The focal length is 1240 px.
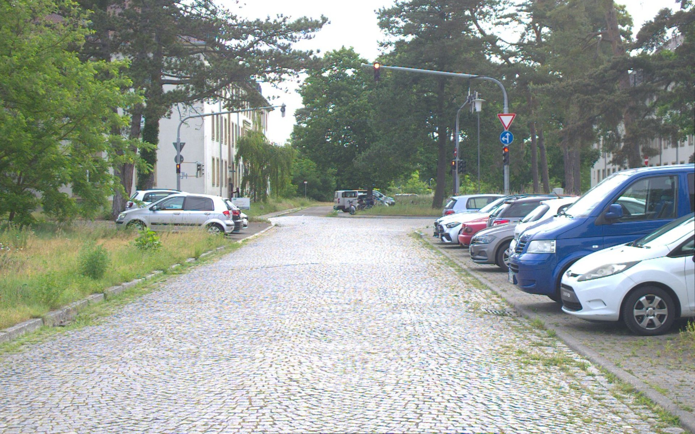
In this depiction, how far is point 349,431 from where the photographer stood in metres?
7.98

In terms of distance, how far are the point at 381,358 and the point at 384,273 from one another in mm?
11659

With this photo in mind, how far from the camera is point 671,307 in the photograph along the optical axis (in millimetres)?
14063

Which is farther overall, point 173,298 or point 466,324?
point 173,298

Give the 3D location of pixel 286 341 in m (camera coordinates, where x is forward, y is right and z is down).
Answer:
(12.92, -0.61, 1.34)

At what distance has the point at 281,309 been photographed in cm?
1649

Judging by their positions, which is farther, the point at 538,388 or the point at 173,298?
the point at 173,298

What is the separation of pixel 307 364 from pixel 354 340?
6.86ft

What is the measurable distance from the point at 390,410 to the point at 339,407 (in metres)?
0.37

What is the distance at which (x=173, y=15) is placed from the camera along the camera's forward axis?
56314 millimetres

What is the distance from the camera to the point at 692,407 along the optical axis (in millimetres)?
9368

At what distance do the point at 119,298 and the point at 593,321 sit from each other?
7809 millimetres

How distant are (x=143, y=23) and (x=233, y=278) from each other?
1422 inches

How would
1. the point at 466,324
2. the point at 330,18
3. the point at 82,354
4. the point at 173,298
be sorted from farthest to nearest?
1. the point at 330,18
2. the point at 173,298
3. the point at 466,324
4. the point at 82,354

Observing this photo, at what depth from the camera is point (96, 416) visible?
8730 millimetres

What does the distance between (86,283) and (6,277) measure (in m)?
1.16

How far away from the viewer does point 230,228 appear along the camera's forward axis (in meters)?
39.5

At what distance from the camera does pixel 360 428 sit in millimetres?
8076

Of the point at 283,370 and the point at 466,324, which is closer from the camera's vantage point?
the point at 283,370

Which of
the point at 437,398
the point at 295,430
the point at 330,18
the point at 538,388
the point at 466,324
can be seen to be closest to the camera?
the point at 295,430

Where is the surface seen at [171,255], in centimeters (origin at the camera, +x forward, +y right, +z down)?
(2620, -367, 91)

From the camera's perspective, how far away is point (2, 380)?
35.2ft

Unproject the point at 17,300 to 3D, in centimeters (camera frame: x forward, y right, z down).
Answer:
(1572, -415, 110)
